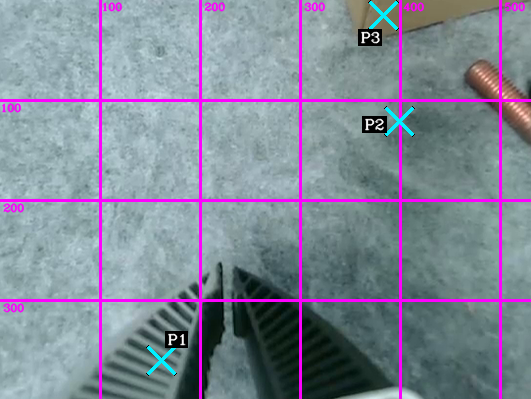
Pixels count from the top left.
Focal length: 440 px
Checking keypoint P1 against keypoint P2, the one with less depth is keypoint P1.
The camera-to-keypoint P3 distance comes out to one hundred fifty-five millimetres.
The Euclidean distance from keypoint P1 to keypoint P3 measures one hundred thirty-two millimetres.
